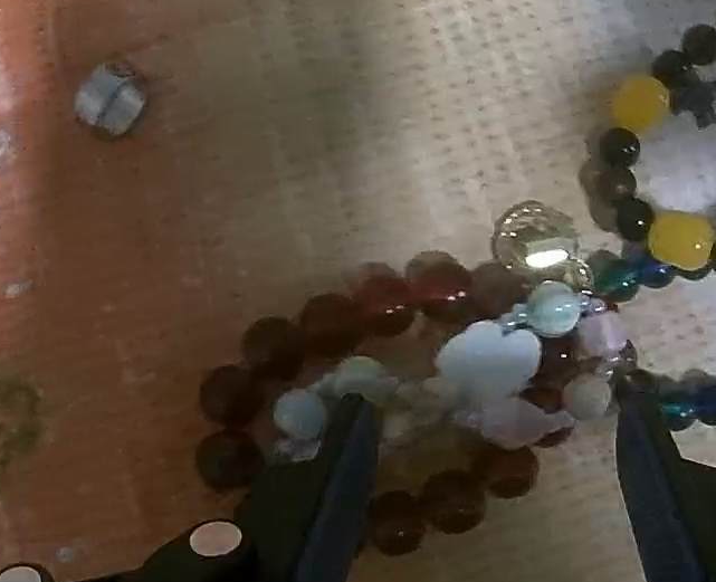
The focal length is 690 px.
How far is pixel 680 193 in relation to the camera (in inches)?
5.63

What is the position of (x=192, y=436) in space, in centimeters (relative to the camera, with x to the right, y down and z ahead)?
(-3.6, 3.1, 14.2)

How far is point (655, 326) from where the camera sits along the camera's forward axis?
0.139 m

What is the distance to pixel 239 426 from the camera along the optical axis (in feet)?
0.460

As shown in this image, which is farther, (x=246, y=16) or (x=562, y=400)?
(x=246, y=16)

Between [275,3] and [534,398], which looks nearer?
[534,398]

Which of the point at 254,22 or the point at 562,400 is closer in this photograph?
the point at 562,400

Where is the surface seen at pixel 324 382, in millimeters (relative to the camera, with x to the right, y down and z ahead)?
(-7, 18, 139)

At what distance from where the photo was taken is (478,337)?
0.134 meters

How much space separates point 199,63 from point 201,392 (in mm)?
77

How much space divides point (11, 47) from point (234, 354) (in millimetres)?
104

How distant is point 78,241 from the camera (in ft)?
0.496

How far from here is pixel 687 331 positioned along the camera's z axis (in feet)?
0.454

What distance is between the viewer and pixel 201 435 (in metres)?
0.142

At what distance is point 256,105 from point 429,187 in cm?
4.5

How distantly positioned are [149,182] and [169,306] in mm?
29

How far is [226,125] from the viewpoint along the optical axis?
6.08 inches
